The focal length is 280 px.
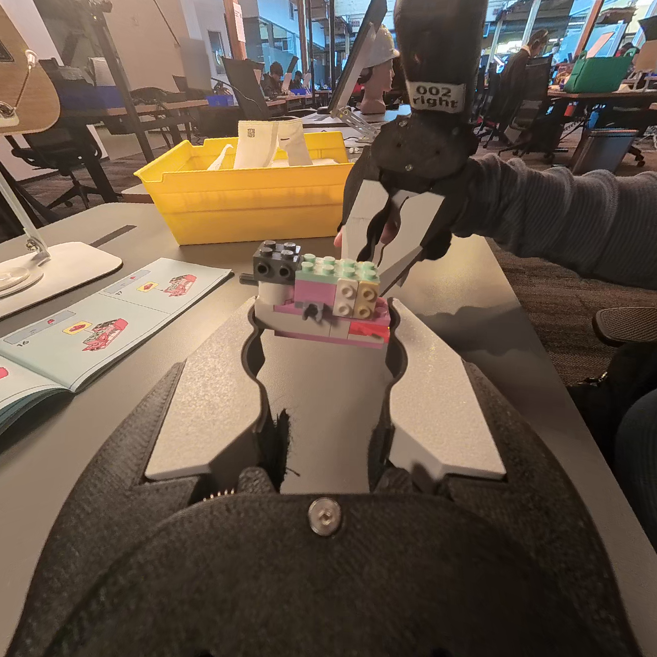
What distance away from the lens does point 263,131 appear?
0.406 meters

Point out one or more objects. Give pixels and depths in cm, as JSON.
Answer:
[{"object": "yellow bin", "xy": [245, 202], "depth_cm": 37.3}, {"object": "brick model", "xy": [320, 302], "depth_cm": 10.8}, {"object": "table", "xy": [462, 320], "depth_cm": 26.8}, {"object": "booklet", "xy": [89, 320], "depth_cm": 28.1}, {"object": "monitor", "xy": [355, 60], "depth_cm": 78.0}]

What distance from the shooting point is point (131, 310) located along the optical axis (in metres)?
0.292

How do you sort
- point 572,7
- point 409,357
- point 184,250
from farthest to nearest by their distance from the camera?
point 572,7 > point 184,250 > point 409,357

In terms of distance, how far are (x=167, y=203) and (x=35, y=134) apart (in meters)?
2.924

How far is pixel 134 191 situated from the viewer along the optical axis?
625mm

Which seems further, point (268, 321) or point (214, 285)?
point (214, 285)

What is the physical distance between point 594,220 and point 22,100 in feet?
1.979

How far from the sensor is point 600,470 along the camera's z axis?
161mm

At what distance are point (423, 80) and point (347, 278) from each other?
16.7 centimetres

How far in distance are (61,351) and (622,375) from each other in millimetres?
558

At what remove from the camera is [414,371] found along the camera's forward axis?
3.49 inches

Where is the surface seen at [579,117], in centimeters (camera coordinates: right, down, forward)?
(312.7, -262.8, 343.9)

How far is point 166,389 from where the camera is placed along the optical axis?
8.1cm

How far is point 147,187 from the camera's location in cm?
35.0

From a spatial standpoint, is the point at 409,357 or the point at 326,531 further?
the point at 409,357

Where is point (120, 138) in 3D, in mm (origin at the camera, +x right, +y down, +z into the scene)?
(-3393, -3097, 4499)

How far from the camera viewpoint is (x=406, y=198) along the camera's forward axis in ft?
0.729
